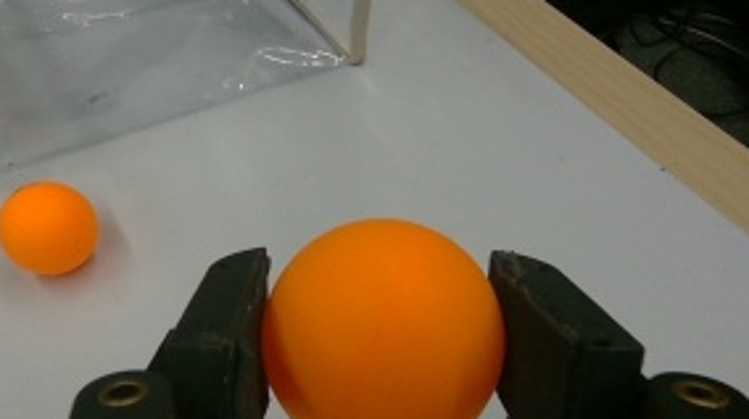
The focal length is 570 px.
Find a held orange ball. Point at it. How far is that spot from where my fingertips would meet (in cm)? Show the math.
Where the fingertips would meet: at (376, 306), depth ≈ 11.2 cm
Held orange ball: at (383, 338), depth ≈ 8.2 cm
Ahead = object depth - fingertip depth = 8.2 - 11.2 = -3.0 cm
Right of the fingertips ≈ -0.1 cm
Down from the fingertips ≈ 0.2 cm
Straight-line distance = √(ahead² + right² + down²) = √((-3.0)² + (-0.1)² + 0.2²) = 3.0 cm
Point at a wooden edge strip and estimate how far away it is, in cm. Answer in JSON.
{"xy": [684, 133], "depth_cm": 37.8}
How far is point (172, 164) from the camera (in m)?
0.301
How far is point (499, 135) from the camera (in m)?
0.335
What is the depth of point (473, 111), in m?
0.346
